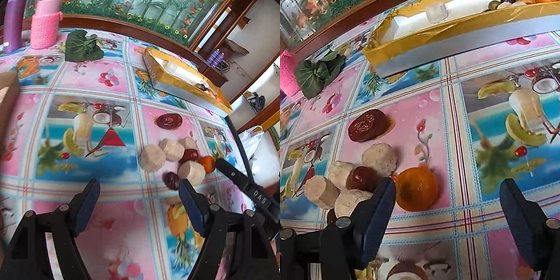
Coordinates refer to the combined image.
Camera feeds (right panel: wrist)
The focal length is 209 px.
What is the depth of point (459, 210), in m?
0.136
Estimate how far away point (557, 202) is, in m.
0.115
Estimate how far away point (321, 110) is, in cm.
29.5
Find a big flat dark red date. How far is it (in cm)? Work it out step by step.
Pixel: (367, 125)
Opposite edges: (362, 113), (375, 138)
Apparent size = √((375 - 362)² + (138 - 113)²) = 28 px
Actual size ≈ 2.8 cm
Distance from the camera = focal length × actual size / apparent size = 209 × 2.8 / 28 = 20.9 cm
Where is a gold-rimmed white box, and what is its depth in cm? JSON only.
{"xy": [473, 28], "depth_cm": 22.0}
